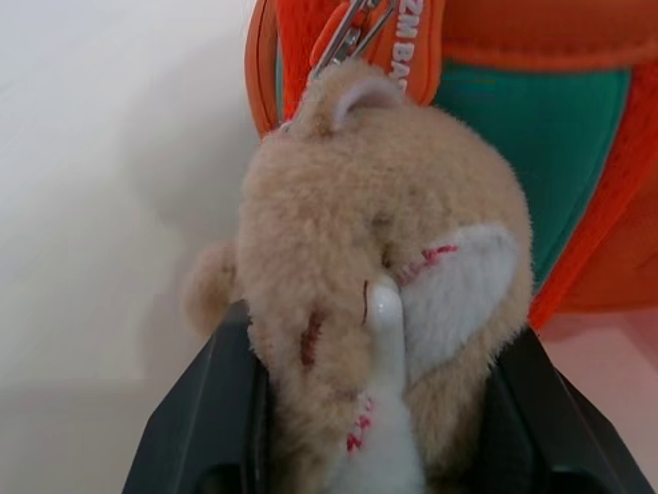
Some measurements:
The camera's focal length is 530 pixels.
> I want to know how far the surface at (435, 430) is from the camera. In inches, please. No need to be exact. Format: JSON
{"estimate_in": 3}
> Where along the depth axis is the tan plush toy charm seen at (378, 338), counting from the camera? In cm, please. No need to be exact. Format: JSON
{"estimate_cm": 6}
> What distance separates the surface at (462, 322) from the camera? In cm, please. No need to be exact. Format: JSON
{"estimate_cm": 7}
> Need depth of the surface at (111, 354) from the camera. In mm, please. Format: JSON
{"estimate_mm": 123}
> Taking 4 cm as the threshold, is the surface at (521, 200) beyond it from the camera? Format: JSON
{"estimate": true}
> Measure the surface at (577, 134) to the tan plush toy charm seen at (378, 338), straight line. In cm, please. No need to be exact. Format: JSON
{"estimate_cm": 5}
